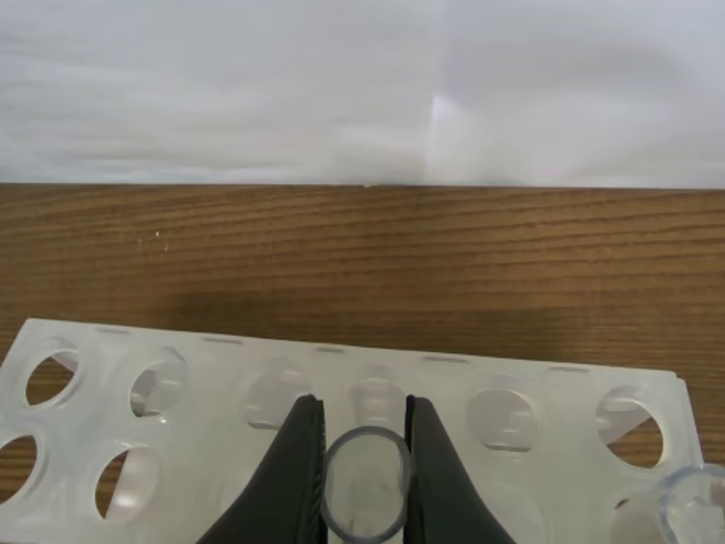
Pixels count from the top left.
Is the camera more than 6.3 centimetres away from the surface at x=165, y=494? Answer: Yes.
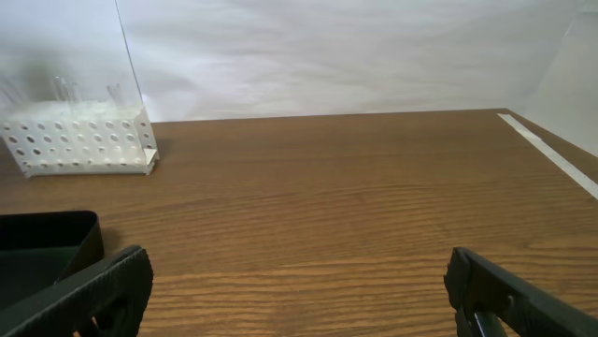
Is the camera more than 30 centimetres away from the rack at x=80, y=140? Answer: Yes.
